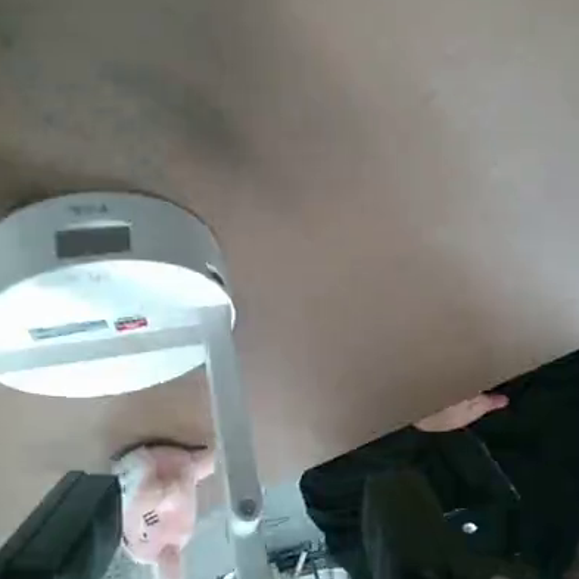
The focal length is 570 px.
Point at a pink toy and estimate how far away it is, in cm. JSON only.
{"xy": [158, 476], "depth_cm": 44.7}
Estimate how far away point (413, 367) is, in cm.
48.9
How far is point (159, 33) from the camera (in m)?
0.184
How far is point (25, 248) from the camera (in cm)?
21.9
